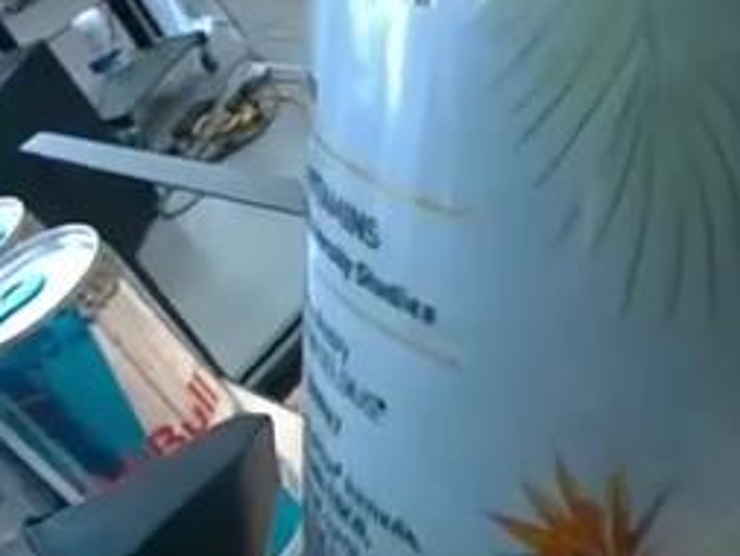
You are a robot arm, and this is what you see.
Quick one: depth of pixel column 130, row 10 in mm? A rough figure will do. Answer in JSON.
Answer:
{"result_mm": 3506}
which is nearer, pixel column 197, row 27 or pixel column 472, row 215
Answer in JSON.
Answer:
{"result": "pixel column 472, row 215"}
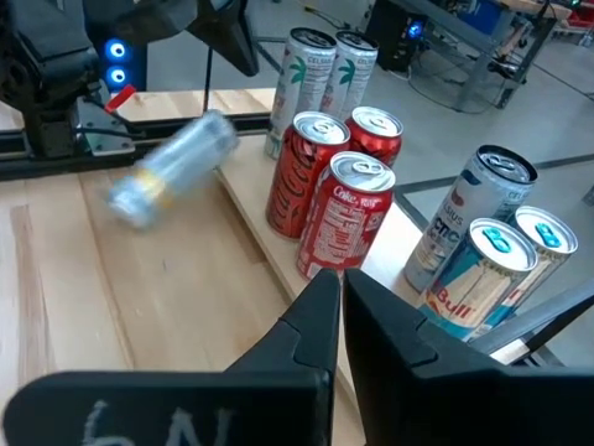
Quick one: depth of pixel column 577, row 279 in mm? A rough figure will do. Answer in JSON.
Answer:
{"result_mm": 1893}
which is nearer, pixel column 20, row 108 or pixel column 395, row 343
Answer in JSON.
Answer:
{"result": "pixel column 395, row 343"}
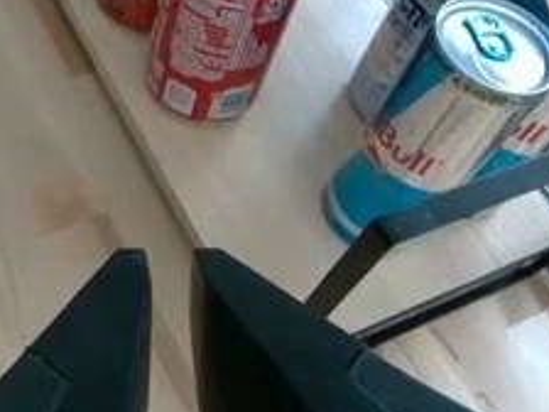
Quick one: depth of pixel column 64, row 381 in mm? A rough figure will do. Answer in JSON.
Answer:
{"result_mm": 68}
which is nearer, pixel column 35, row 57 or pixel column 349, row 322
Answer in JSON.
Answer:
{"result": "pixel column 349, row 322"}
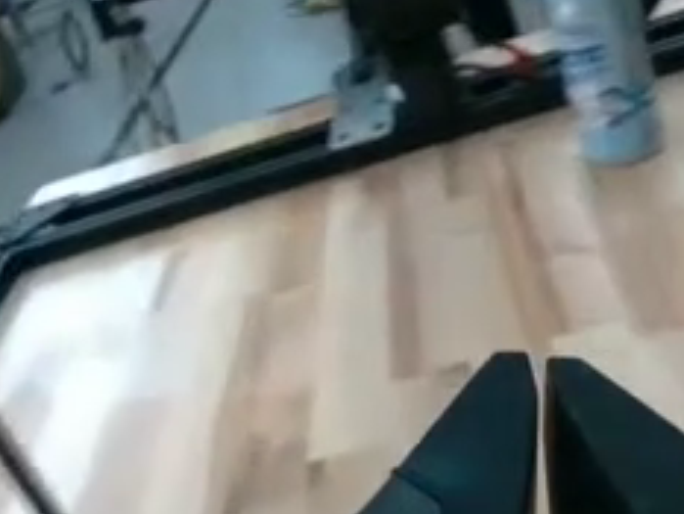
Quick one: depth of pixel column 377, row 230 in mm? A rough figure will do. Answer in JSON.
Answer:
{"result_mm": 666}
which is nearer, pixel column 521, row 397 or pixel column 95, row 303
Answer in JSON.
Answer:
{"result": "pixel column 521, row 397"}
